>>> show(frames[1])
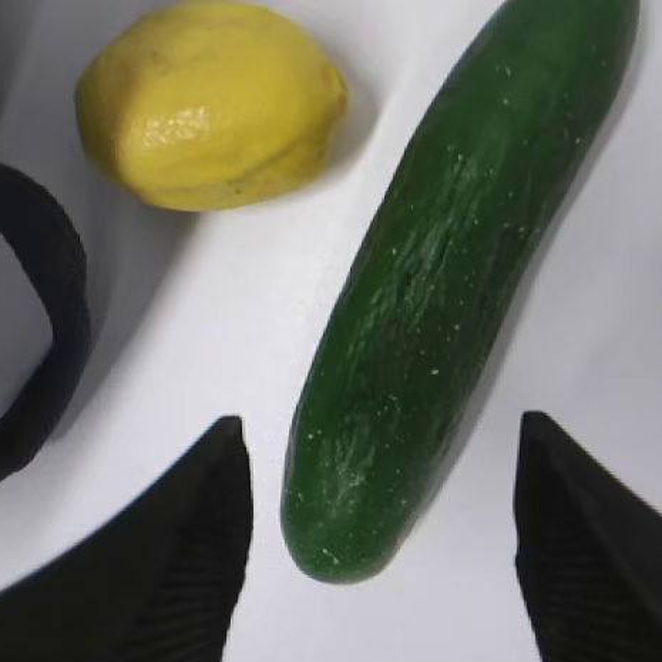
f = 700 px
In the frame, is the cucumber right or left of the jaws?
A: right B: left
A: right

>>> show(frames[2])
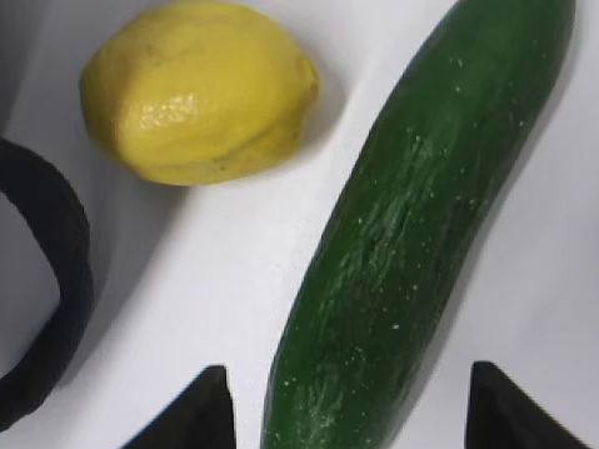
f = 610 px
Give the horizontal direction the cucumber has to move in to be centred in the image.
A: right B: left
B: left

